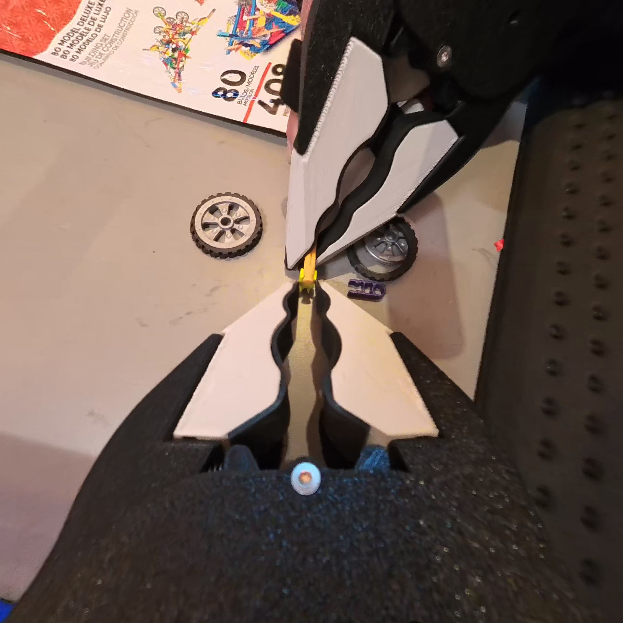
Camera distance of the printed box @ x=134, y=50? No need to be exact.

Estimated at 21 cm.

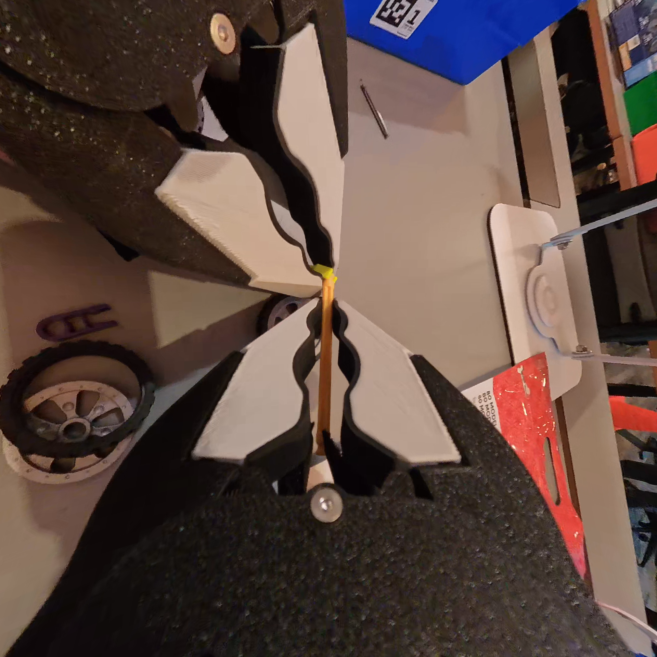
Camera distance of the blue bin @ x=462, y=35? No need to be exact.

Estimated at 23 cm.

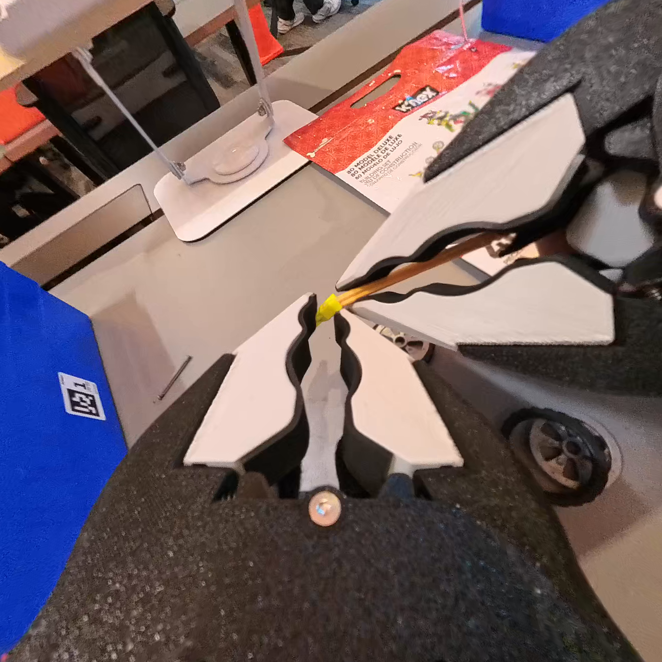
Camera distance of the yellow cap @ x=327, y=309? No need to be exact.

Estimated at 14 cm.

